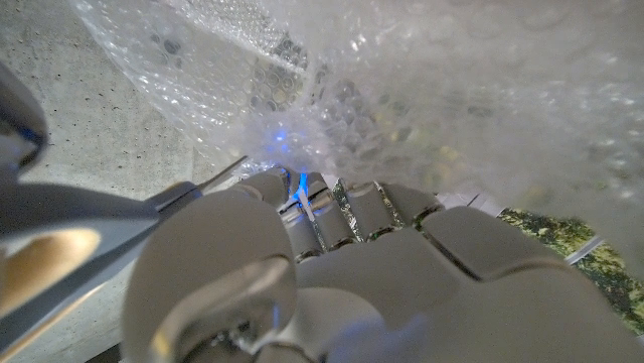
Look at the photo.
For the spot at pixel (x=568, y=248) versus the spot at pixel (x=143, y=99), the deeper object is the spot at pixel (x=143, y=99).
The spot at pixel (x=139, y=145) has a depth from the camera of seventy-two centimetres.
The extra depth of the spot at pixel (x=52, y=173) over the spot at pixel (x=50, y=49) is eleven centimetres.
